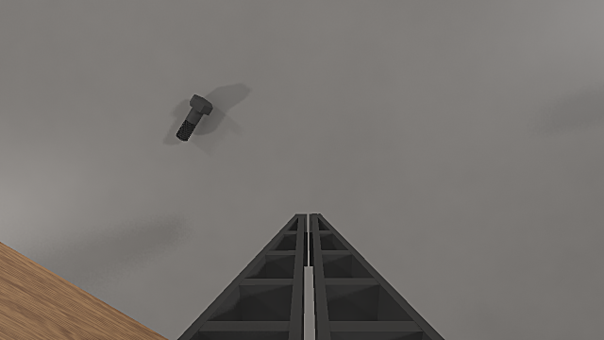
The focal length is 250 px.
The horizontal and vertical correction to target the bolt is 7.2 cm left and 4.8 cm up.
The horizontal and vertical correction to target pixel (x=563, y=142) is 17.0 cm right and 3.1 cm up.
The horizontal and vertical correction to target pixel (x=143, y=236) is 12.6 cm left and 4.3 cm down.
The horizontal and vertical correction to target pixel (x=306, y=15) is 0.1 cm left and 10.7 cm up.
Looking down the gripper's axis, the fingertips are behind the bolt by 5.6 cm.
